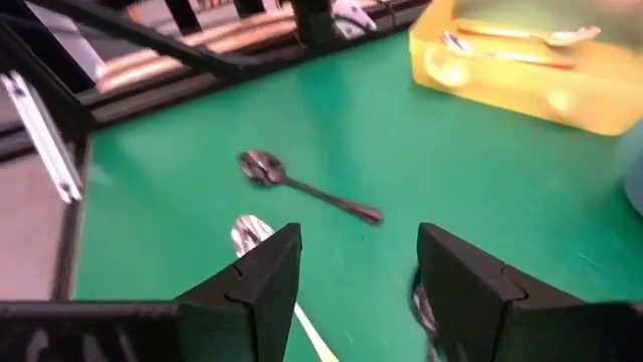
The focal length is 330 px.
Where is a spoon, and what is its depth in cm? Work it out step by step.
Pixel: (262, 167)
Opposite edges: (239, 156), (374, 224)
Apparent size = sqrt((374 - 239)^2 + (224 - 156)^2) = 151 px
True size ≈ 16.7 cm
Distance = focal length * true size / apparent size = 330 * 16.7 / 151 = 36.5 cm
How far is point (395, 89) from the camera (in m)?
0.428
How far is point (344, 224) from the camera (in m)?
0.327
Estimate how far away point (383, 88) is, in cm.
43.2
